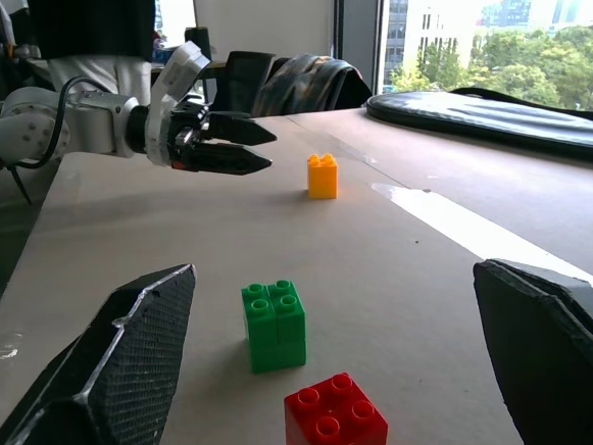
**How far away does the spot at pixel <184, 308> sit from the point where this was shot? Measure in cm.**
9.6

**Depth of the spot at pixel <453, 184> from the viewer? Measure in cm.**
47.4

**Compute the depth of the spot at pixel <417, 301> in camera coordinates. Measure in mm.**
272

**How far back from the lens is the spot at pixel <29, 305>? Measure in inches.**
11.2

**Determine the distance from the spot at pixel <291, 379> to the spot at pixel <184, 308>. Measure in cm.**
14.1

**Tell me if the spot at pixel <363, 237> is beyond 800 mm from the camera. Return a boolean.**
false

